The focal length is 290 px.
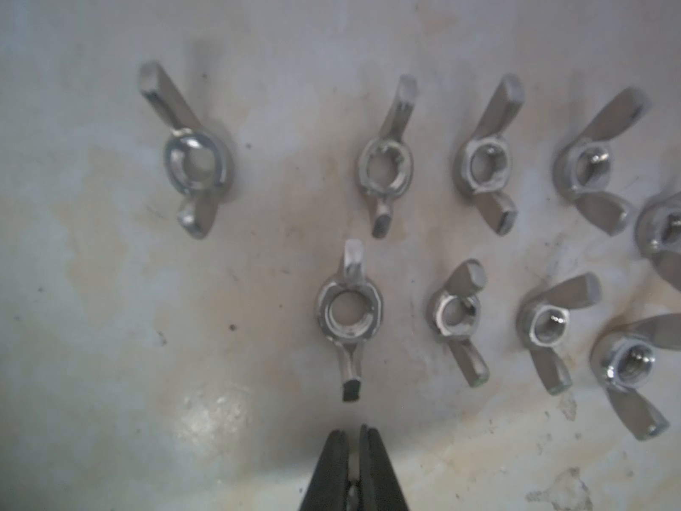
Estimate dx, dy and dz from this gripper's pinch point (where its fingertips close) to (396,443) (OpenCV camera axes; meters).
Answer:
(0.009, 0.005, 0.001)

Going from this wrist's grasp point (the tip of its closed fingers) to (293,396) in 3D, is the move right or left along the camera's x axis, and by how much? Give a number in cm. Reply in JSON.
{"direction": "left", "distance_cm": 2.5}

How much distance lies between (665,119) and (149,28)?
14.5 cm

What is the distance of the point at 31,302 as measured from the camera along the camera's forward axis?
0.264 ft

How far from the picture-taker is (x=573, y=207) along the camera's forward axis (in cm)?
8.5

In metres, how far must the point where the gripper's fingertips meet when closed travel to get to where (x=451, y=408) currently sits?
0.028

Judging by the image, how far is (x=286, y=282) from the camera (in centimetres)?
8.3

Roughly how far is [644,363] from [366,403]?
9.6 centimetres

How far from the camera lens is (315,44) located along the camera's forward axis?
75mm

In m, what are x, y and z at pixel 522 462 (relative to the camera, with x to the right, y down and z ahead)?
(0.066, 0.070, 0.098)

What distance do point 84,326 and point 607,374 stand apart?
0.162m

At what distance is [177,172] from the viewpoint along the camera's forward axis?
0.076m

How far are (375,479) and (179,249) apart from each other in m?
0.074

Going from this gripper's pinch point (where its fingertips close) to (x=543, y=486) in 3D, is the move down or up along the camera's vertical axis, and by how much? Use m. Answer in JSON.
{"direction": "down", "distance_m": 0.026}

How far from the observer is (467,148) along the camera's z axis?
0.078m

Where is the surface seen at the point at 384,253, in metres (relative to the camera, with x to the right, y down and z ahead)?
(0.013, 0.000, 0.084)

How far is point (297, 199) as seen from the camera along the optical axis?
80mm

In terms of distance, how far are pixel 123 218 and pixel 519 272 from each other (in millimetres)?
114

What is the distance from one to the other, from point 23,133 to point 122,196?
2.5 cm

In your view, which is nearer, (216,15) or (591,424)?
(216,15)

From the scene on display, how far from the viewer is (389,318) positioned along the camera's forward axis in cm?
8.6

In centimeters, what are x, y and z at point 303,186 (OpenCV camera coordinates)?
(-1.0, -1.7, 8.0)

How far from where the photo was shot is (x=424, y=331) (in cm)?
8.8

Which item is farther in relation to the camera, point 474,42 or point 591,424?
point 591,424
